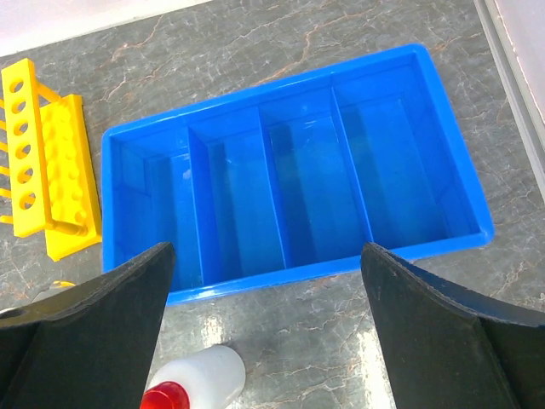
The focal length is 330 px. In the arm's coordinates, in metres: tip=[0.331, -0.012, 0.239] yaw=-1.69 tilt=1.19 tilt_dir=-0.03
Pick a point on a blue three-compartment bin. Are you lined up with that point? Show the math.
Blue three-compartment bin: pixel (289, 278)
Where the gripper would land if it went straight down: (303, 280)
Gap right in the image ≈ -0.012 m
Gap up in the image ≈ 0.003 m
Image right, in the arm's axes = (cos(yaw), sin(yaw)) = (cos(-1.69), sin(-1.69)) = (-0.119, -0.993)
Image up, in the arm's axes = (-sin(yaw), cos(yaw)) = (0.993, -0.119)
Move = gap right * image right + gap up * image up = -0.012 * (-0.119, -0.993) + 0.003 * (0.993, -0.119) = (0.004, 0.012) m
New position = tip + move = (0.331, -0.012) + (0.004, 0.012) = (0.335, 0.000) m
Distance to move = sqrt(0.004^2 + 0.012^2) = 0.013 m
Lined up (within 0.02 m)? 0.013 < 0.02, so yes
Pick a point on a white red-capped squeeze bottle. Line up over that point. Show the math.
White red-capped squeeze bottle: pixel (199, 378)
Where the gripper would land if it went straight down: (303, 280)
Gap right in the image ≈ -0.084 m
Gap up in the image ≈ -0.075 m
Image right, in the arm's axes = (cos(yaw), sin(yaw)) = (cos(-1.69), sin(-1.69)) = (-0.119, -0.993)
Image up, in the arm's axes = (-sin(yaw), cos(yaw)) = (0.993, -0.119)
Move = gap right * image right + gap up * image up = -0.084 * (-0.119, -0.993) + (-0.075) * (0.993, -0.119) = (-0.064, 0.092) m
New position = tip + move = (0.331, -0.012) + (-0.064, 0.092) = (0.267, 0.080) m
Distance to move = sqrt((-0.064)^2 + 0.092^2) = 0.112 m
Already lined up (within 0.02 m)? 0.112 >= 0.02, so no
